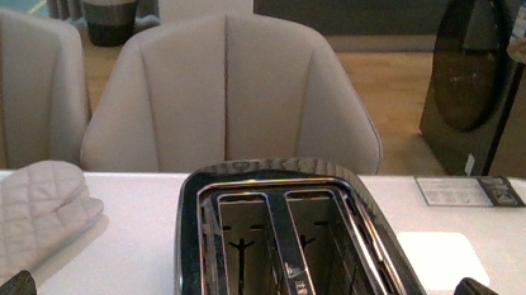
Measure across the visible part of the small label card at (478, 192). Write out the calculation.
Physical size ≈ 13.6 cm
Endpoints: (421, 192), (515, 192)
Apparent size = 515 - 421 = 94 px
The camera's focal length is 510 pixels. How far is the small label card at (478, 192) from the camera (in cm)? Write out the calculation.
Depth = focal length × physical size / apparent size = 510 × 13.6 / 94 = 73.8 cm
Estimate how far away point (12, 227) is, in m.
0.636
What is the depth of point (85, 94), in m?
0.904
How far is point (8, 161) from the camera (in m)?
1.044
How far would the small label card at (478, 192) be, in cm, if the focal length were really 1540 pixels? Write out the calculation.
Depth = focal length × physical size / apparent size = 1540 × 13.6 / 94 = 222.8 cm
